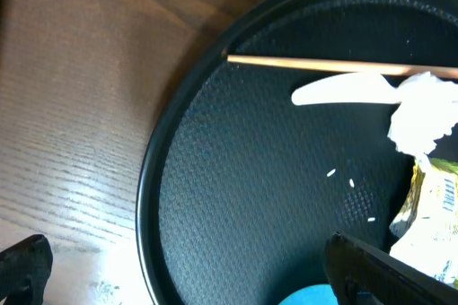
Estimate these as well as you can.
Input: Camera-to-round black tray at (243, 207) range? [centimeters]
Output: 23.2 centimetres
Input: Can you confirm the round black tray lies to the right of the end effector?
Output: yes
